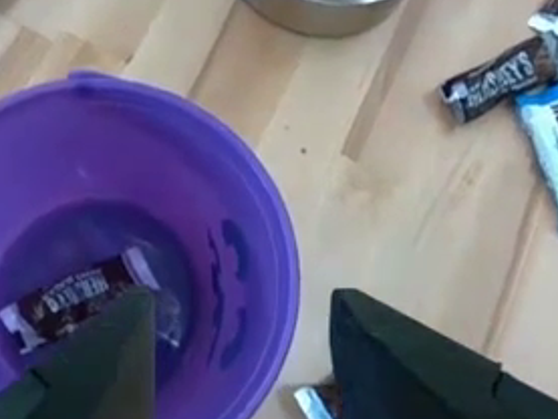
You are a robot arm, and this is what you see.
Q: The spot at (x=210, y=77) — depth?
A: 15.0 in
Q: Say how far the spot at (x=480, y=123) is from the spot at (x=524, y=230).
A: 2.7 in
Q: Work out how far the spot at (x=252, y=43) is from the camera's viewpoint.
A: 15.4 in
